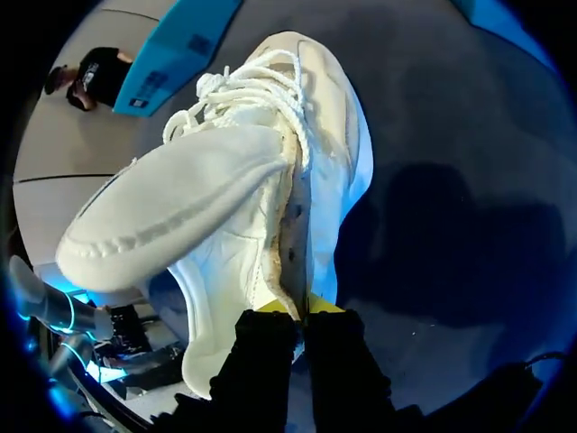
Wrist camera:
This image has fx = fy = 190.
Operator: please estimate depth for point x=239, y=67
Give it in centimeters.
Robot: Looks like 19.0cm.
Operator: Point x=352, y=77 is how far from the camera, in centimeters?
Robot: Looks like 12.9cm.
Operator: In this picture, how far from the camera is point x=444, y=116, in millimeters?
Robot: Looks like 98mm.
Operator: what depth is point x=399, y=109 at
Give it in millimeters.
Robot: Close to 115mm.
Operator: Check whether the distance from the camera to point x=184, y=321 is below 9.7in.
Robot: no
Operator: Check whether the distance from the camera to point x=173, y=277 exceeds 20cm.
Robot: yes
